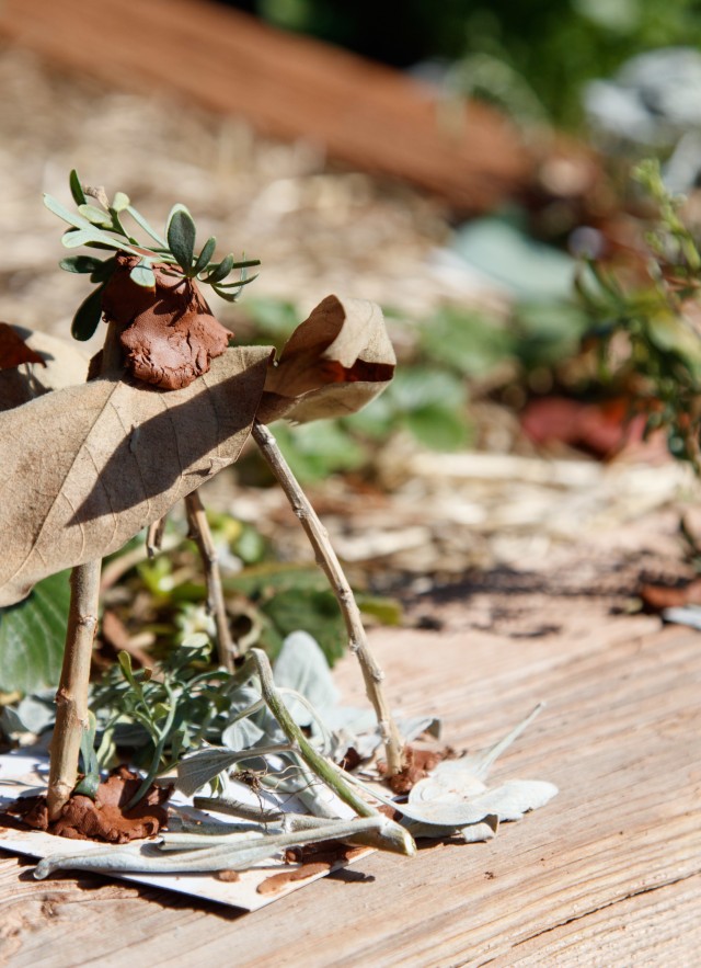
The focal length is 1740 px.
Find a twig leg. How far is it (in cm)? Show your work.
Pixel: (337, 589)
Edges: (255, 421), (400, 770)
Apparent span = sqrt((400 - 255)^2 + (770 - 421)^2) = 378 px
Real span: about 10.3 cm
Depth = focal length * real span / apparent span = 1740 * 10.3 / 378 = 47.4 cm
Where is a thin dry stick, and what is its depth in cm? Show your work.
Pixel: (77, 657)
Edges: (55, 819), (112, 323)
Apparent span = sqrt((112 - 55)^2 + (819 - 323)^2) = 499 px
Real span: about 13.4 cm
Depth = focal length * real span / apparent span = 1740 * 13.4 / 499 = 46.7 cm
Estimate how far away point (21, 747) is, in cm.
54.5
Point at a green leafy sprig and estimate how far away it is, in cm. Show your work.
Pixel: (149, 253)
Edges: (44, 203), (254, 275)
Apparent span = sqrt((254 - 44)^2 + (275 - 203)^2) = 222 px
Real span: about 5.8 cm
Depth = focal length * real span / apparent span = 1740 * 5.8 / 222 = 45.5 cm
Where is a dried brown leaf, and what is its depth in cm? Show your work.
Pixel: (330, 363)
Edges: (263, 422), (382, 317)
Apparent span = sqrt((382 - 263)^2 + (422 - 317)^2) = 159 px
Real span: about 4.1 cm
Depth = focal length * real span / apparent span = 1740 * 4.1 / 159 = 44.9 cm
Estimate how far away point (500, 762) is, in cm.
54.4
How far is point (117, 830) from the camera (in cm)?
48.5
